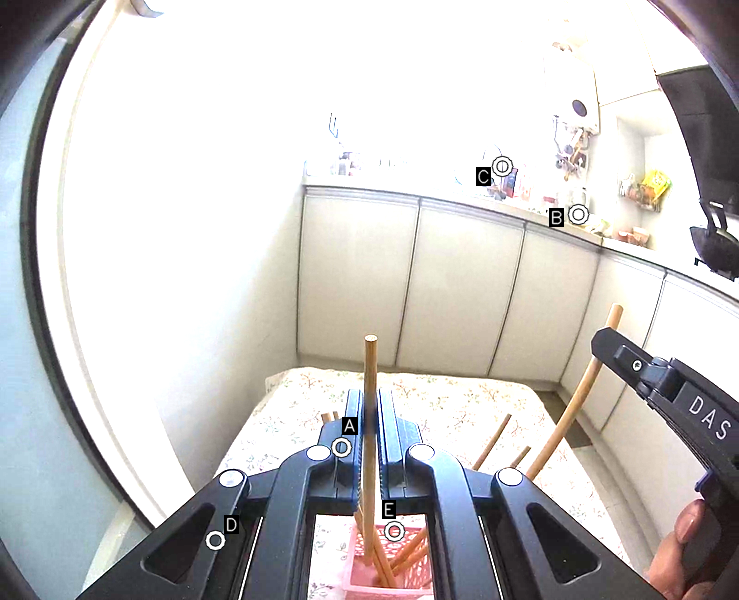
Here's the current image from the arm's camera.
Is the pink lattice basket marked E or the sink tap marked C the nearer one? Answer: pink lattice basket
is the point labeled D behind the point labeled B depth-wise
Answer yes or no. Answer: no
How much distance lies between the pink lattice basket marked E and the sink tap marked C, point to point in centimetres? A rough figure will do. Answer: 151
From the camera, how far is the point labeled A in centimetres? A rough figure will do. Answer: 8
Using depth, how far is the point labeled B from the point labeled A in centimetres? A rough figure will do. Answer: 162
